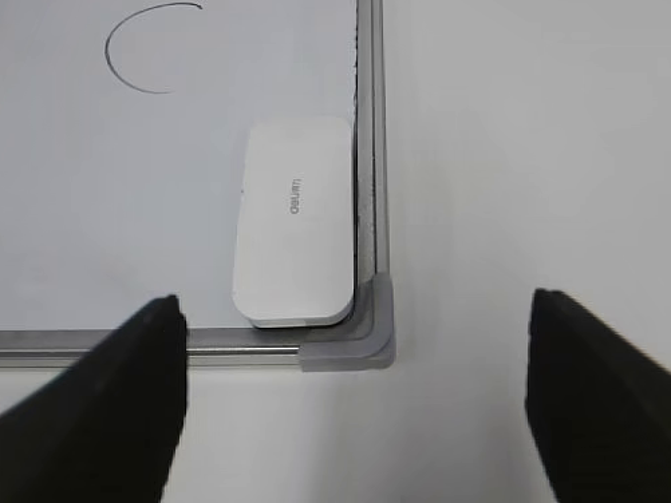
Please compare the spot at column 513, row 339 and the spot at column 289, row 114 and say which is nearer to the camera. The spot at column 513, row 339 is the nearer one.
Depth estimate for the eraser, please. Looks like 35.6 centimetres.
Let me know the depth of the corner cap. I'd say 33.8 centimetres.
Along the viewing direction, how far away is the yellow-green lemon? I'd need a view that shows the yellow-green lemon, and this one doesn't.
